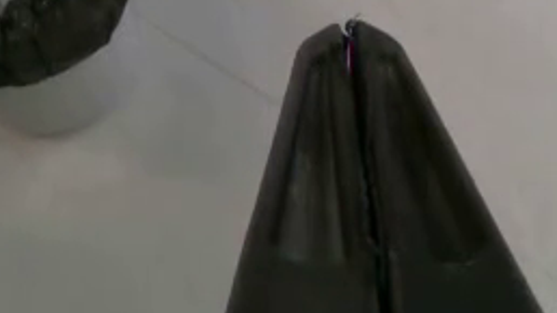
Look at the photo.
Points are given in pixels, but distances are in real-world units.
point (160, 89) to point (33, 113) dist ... 5 inches
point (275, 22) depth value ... 30 inches
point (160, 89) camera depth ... 30 inches
